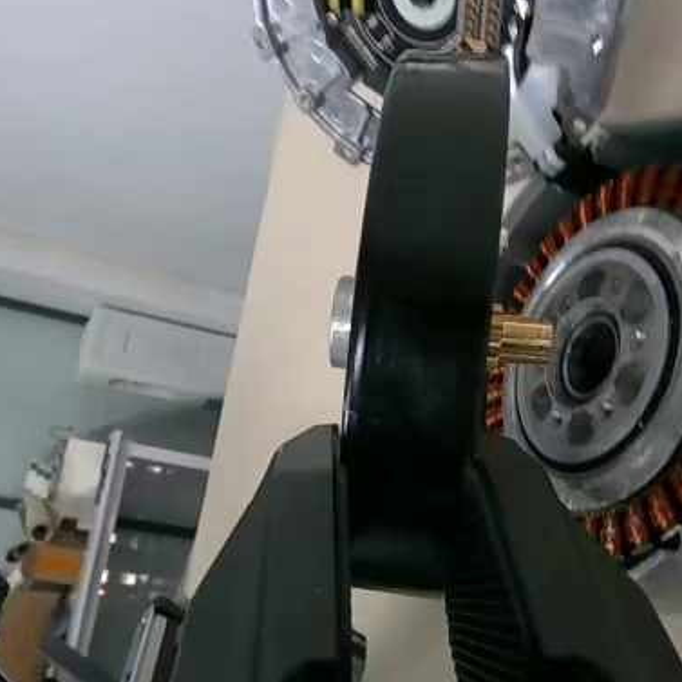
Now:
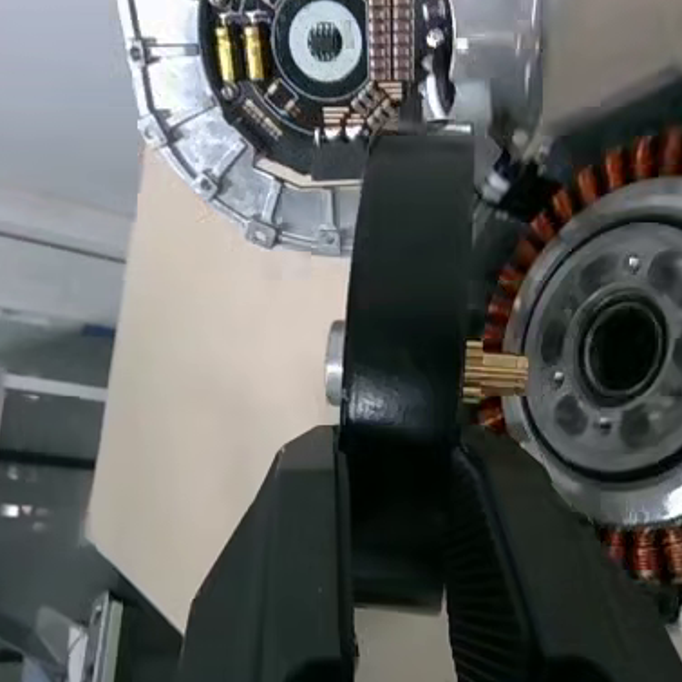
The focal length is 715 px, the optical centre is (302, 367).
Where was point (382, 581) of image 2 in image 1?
on the gripper
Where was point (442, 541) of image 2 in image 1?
on the gripper
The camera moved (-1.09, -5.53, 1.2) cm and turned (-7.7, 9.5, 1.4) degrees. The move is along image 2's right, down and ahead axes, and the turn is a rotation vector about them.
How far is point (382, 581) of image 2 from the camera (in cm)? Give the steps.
In image 1: it moves with the camera, so can't triangulate
Depth by eye ≈ 8.8 cm
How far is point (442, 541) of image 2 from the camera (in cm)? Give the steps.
In image 1: it moves with the camera, so can't triangulate
Depth by eye ≈ 8.7 cm
